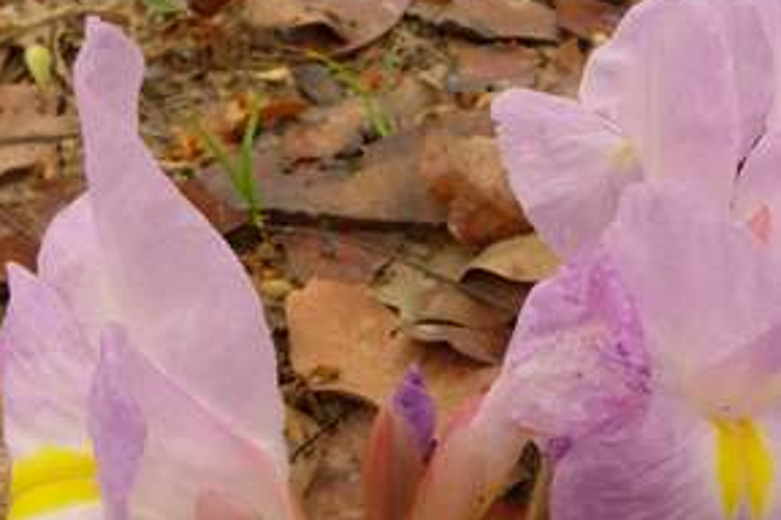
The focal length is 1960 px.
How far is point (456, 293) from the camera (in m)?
0.33
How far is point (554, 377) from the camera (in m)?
0.22
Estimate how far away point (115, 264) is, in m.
0.22
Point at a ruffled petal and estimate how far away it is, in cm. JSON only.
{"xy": [155, 258], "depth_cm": 21.7}
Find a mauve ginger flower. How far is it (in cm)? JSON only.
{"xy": [134, 415], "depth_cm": 20.1}
